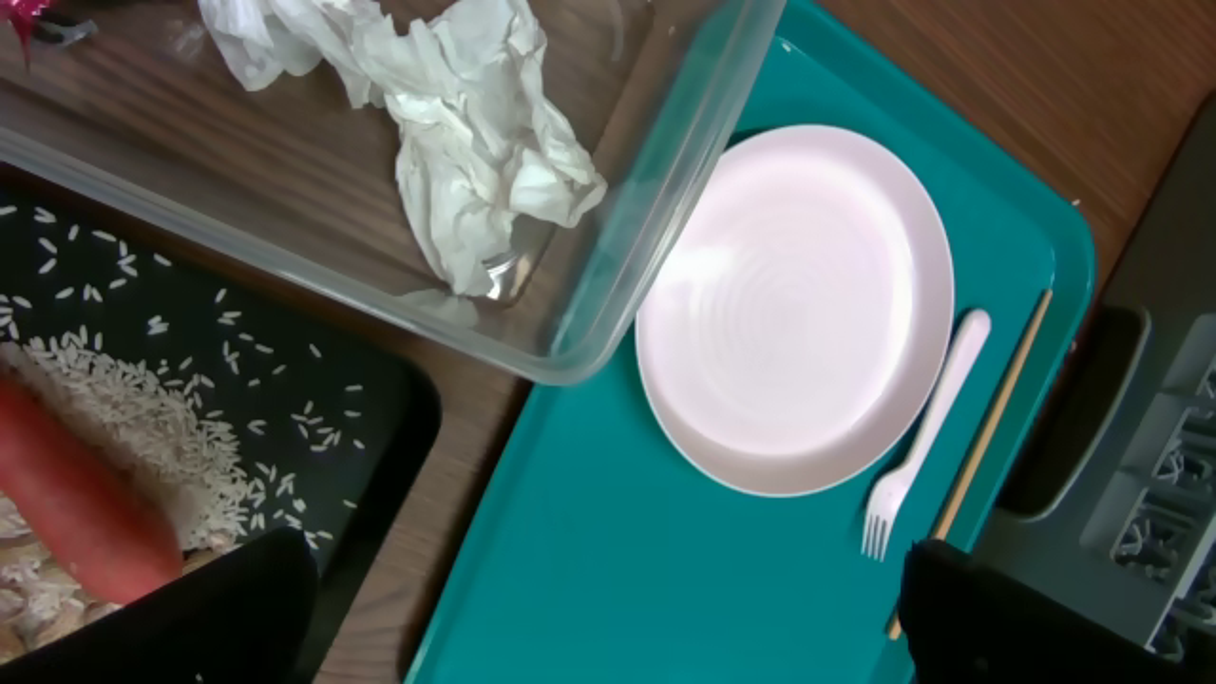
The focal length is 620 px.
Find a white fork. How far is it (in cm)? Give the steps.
Position in the image: (893, 487)
Endpoints: (864, 554), (979, 310)
Apparent size = sqrt((979 - 864)^2 + (554 - 310)^2) = 270 px
Actual size: about 16.0 cm
Distance = focal length * actual size / apparent size = 620 * 16.0 / 270 = 36.7 cm
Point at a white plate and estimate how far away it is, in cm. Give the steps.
Position in the image: (795, 316)
Endpoints: (716, 477), (890, 155)
Apparent size = sqrt((890 - 716)^2 + (477 - 155)^2) = 366 px
Actual size: about 18.8 cm
Distance = focal length * actual size / apparent size = 620 * 18.8 / 366 = 31.8 cm
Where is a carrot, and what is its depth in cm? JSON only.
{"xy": [107, 534], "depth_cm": 22.5}
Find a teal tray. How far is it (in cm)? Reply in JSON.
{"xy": [639, 576], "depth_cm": 32.8}
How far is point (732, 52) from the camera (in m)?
0.199
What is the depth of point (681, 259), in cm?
30.0
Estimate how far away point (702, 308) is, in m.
0.309
